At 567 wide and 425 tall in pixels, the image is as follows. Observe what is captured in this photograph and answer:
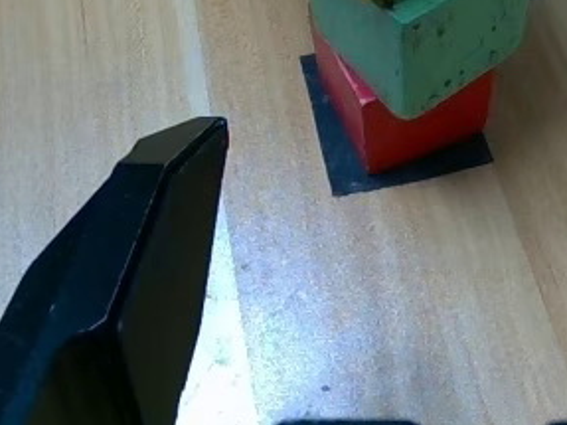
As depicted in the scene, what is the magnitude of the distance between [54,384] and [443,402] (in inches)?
5.57

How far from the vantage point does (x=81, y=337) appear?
8.3 centimetres

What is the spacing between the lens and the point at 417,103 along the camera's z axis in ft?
0.615

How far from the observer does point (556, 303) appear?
20.8 centimetres

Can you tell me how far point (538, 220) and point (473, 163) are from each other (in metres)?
0.027

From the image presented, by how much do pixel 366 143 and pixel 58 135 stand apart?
4.11 inches

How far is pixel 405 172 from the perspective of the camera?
0.236 metres

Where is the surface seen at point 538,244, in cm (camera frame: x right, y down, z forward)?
(7.3, 0.9, 21.8)

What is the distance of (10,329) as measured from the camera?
3.33 inches

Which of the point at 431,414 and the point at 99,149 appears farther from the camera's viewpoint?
the point at 99,149

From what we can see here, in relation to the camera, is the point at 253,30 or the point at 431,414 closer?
the point at 431,414

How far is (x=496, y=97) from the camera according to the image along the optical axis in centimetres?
24.3

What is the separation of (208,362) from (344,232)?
0.052m

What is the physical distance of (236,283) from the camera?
9.04 inches

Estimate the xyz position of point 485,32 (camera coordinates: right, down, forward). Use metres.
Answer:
(0.048, -0.043, 0.180)

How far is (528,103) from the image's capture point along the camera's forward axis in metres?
0.239

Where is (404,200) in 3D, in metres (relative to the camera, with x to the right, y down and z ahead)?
(0.036, -0.004, 0.232)

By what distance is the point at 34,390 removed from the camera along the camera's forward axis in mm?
78

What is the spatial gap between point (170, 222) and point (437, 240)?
0.449 ft
